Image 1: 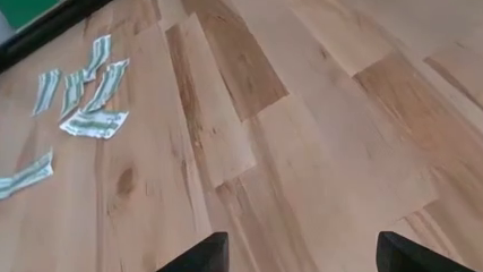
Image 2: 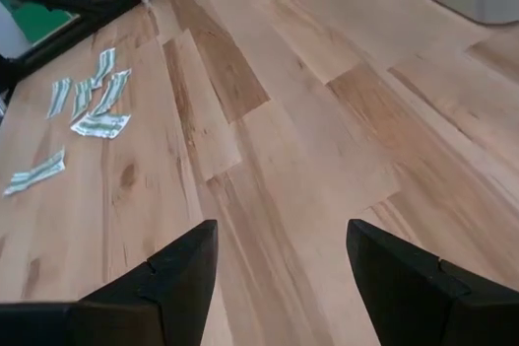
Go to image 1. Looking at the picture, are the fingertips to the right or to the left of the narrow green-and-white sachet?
right

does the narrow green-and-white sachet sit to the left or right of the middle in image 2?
left

